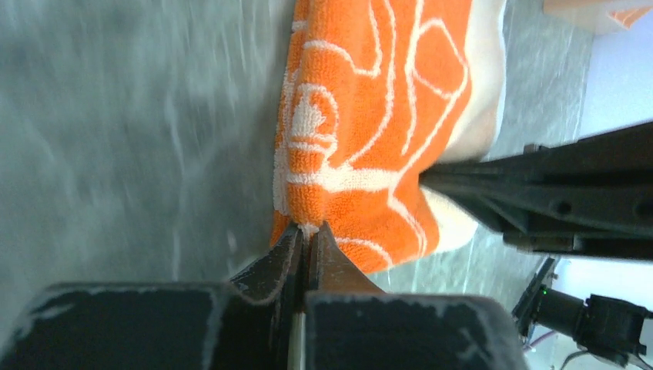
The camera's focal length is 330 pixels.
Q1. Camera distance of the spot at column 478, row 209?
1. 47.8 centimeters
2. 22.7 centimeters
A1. 2

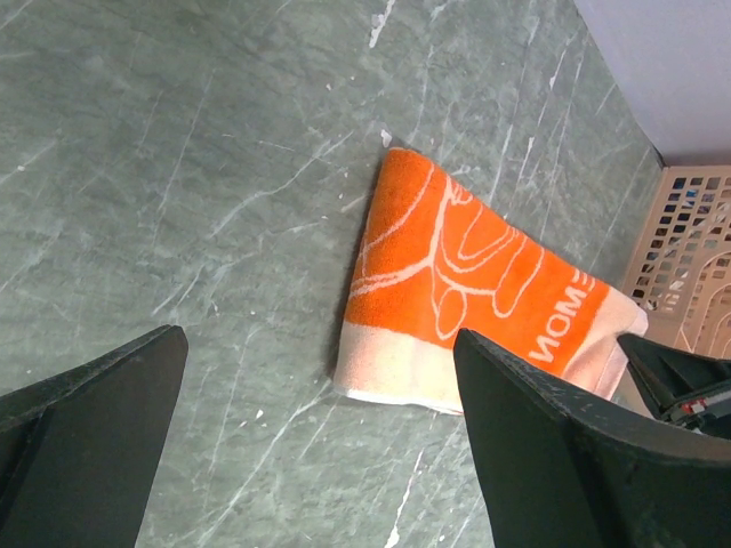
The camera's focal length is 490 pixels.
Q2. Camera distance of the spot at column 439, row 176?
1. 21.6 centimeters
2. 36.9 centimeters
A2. 2

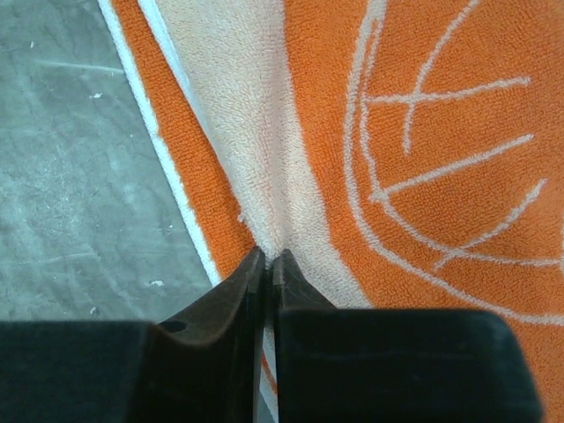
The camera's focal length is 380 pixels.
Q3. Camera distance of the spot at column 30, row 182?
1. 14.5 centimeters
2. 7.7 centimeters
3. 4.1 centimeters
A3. 1

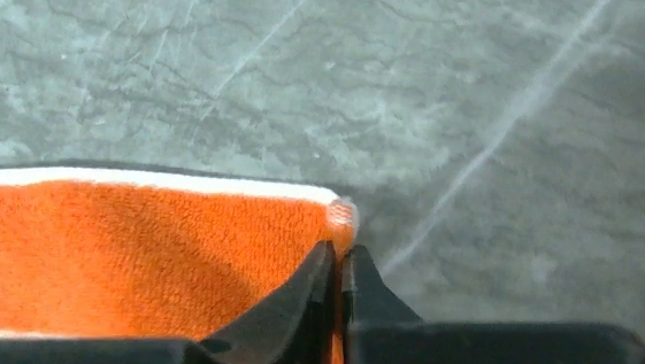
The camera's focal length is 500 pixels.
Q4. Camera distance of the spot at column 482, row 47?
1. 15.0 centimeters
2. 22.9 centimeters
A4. 1

